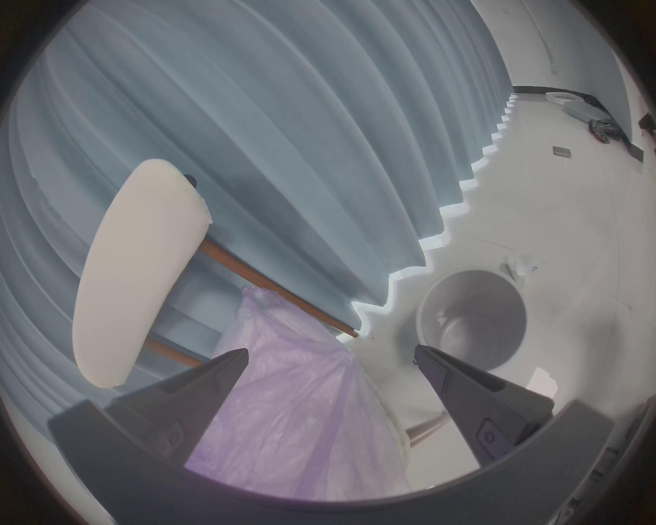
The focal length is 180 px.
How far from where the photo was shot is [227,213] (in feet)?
1.034

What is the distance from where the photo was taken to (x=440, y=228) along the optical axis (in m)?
0.617

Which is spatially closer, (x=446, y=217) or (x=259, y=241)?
(x=259, y=241)

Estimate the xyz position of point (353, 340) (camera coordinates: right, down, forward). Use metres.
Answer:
(0.099, 0.296, 0.643)

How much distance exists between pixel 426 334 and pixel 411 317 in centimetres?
24.1

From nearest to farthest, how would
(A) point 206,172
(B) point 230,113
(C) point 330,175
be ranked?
1. (B) point 230,113
2. (A) point 206,172
3. (C) point 330,175

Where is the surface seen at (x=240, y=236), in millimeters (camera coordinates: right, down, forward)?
(-174, -53, 330)

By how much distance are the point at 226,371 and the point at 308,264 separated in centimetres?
45.5

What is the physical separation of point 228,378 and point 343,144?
434mm

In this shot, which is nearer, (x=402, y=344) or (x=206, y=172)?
(x=206, y=172)

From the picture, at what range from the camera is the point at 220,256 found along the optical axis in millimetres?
307

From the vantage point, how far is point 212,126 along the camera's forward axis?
0.732ft

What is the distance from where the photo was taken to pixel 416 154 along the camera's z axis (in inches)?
17.07

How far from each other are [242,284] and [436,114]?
0.818 metres

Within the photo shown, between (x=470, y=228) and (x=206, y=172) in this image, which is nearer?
(x=206, y=172)

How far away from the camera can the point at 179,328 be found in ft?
1.115

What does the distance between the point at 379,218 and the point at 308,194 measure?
0.224 meters

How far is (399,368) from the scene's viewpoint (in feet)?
1.578

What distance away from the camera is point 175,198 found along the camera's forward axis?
176 mm

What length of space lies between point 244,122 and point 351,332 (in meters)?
0.625

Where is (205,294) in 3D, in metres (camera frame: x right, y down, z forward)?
(-0.302, 0.077, 0.381)

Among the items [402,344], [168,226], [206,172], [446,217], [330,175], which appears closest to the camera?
[168,226]

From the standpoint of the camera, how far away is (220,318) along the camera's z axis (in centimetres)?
41.1
